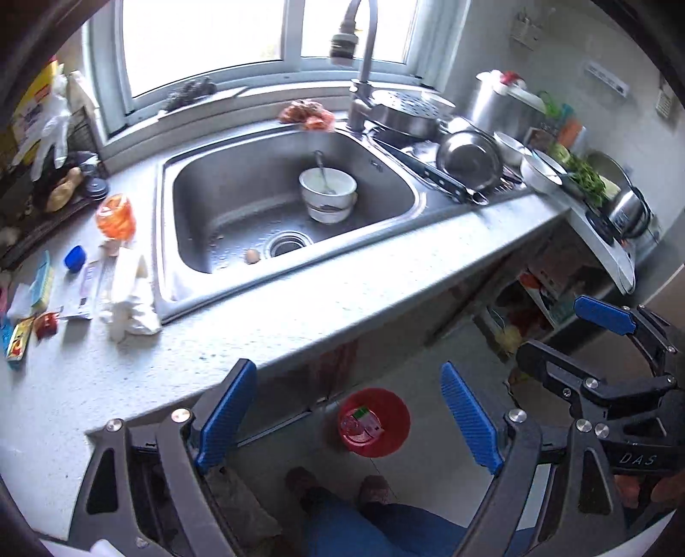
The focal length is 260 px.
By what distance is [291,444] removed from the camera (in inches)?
31.06

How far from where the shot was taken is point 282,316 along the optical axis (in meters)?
0.253

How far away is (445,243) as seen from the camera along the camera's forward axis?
34.0cm

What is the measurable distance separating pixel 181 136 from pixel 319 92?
0.367 meters

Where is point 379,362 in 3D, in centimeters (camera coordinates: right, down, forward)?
(9.5, 22.3, 76.1)

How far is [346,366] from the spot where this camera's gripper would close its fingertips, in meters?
0.435

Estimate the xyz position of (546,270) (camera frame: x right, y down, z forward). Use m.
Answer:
(0.742, -0.065, 0.768)

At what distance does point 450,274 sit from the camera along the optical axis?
31.1cm

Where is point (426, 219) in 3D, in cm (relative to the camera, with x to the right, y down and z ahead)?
(11.6, -10.0, 36.1)

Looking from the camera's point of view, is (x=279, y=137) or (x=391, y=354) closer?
(x=279, y=137)

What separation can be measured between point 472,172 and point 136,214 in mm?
608

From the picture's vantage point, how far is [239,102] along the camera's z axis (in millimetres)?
466

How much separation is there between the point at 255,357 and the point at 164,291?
13.9 centimetres

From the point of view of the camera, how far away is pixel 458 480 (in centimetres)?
75.2

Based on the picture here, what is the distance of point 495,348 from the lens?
1083 millimetres

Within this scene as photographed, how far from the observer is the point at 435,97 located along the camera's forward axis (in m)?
0.615

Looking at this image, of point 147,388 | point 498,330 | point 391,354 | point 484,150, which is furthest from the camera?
point 498,330

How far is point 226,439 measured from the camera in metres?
0.077

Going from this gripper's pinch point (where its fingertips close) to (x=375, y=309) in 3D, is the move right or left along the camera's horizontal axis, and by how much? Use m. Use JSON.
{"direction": "right", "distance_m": 0.030}

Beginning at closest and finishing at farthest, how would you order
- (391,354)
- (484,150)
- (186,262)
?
(186,262) → (484,150) → (391,354)

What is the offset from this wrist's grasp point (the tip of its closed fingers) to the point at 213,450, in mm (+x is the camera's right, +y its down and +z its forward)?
(-44, 19, -65)

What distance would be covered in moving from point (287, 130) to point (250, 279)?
1.410 ft

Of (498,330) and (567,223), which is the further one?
(498,330)

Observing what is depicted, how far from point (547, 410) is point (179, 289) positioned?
51.53 inches

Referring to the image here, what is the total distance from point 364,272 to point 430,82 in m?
0.867

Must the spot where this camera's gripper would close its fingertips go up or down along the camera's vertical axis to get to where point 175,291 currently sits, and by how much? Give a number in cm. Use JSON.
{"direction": "up", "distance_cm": 3.1}
